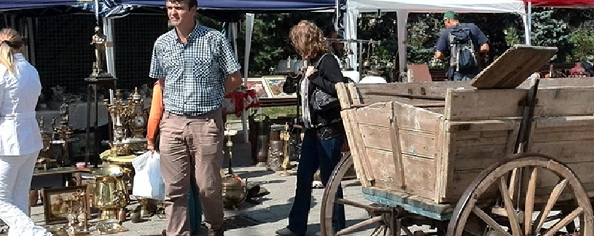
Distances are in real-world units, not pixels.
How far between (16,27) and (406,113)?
8.38 m

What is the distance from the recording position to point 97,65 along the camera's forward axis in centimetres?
947

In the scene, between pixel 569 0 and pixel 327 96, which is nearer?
pixel 327 96

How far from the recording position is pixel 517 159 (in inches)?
175

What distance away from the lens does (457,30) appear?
1143 centimetres

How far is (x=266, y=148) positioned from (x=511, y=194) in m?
6.80

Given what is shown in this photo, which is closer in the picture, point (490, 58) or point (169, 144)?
point (169, 144)

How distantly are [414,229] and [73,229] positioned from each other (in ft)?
8.73

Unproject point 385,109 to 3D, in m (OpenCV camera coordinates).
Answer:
(0.45, -0.04, 4.92)

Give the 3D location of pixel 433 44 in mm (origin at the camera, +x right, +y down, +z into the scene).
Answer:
(3183, -1721, 22390)

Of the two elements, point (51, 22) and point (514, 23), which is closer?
point (51, 22)

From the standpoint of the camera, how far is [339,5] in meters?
11.0

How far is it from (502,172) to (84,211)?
13.5 ft

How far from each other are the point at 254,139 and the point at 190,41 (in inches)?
204

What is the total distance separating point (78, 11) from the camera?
11561mm

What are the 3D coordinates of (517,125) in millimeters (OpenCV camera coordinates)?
(1061, 35, 4597)

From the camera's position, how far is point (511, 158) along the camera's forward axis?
4.41 m

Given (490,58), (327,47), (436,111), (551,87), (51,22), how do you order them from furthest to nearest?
1. (490,58)
2. (51,22)
3. (327,47)
4. (436,111)
5. (551,87)

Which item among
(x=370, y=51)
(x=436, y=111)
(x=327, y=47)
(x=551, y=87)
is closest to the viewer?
(x=551, y=87)

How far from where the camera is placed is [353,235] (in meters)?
7.44

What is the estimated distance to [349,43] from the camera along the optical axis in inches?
474

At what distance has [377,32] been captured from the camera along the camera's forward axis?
877 inches

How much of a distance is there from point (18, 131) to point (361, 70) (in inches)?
307
